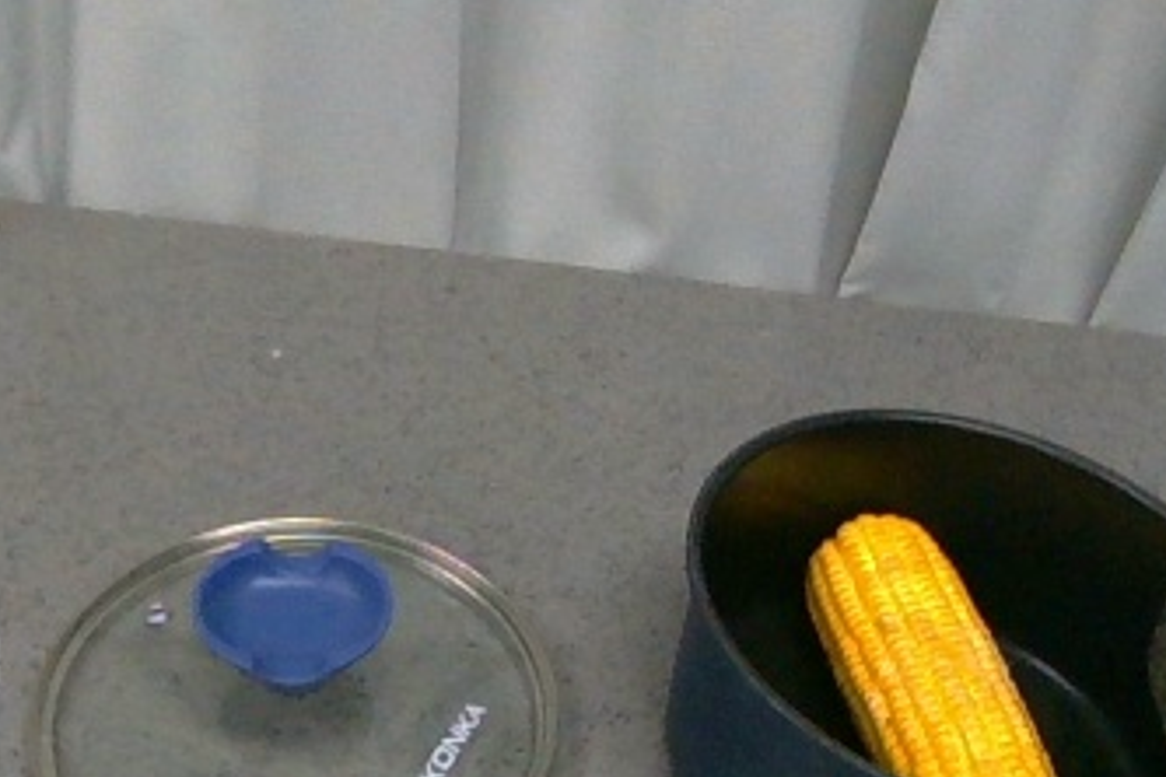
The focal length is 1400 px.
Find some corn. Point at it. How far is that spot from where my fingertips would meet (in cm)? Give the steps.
Where the fingertips would meet: pixel (574, 610), depth ≈ 10.2 cm
Corn: pixel (919, 666), depth ≈ 40.8 cm
Ahead = object depth − fingertip depth = 40.8 − 10.2 = 30.6 cm
Right of the fingertips ≈ 13.2 cm
Down from the fingertips ≈ 7.2 cm
Straight-line distance = √(ahead² + right² + down²) = √(30.6² + 13.2² + 7.2²) = 34.1 cm
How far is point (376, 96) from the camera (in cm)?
67.8
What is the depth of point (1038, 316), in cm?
70.5
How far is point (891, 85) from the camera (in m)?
0.650
